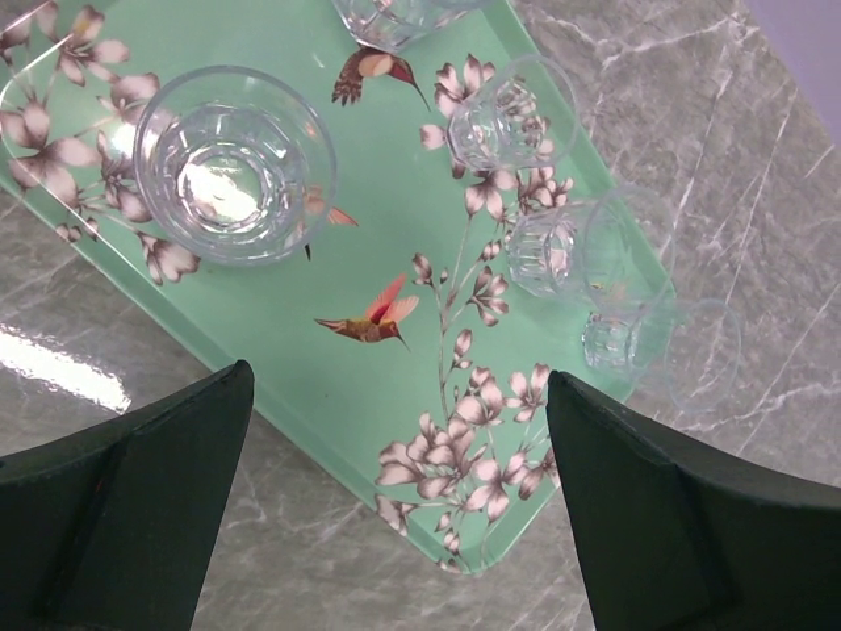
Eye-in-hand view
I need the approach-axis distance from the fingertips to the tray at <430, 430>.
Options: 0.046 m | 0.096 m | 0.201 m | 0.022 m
0.096 m
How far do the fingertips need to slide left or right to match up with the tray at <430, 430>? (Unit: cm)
Right 1.3 cm.
